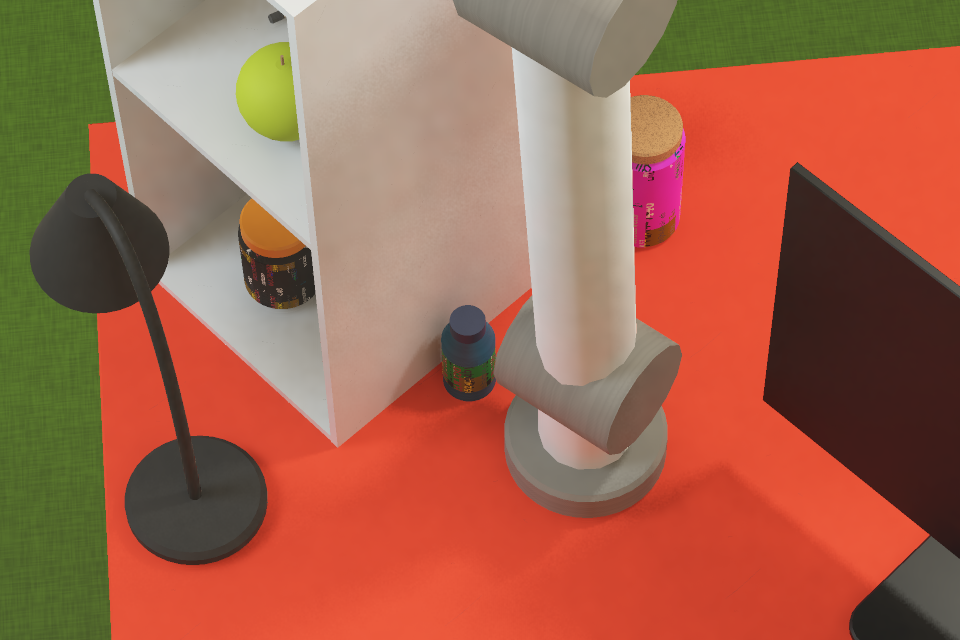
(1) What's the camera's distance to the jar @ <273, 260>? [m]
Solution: 2.71 m
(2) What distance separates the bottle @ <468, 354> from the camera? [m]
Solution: 2.68 m
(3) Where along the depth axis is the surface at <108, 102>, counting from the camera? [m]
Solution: 3.86 m
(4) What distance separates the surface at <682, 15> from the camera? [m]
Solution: 3.92 m
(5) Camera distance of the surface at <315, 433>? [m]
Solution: 2.72 m
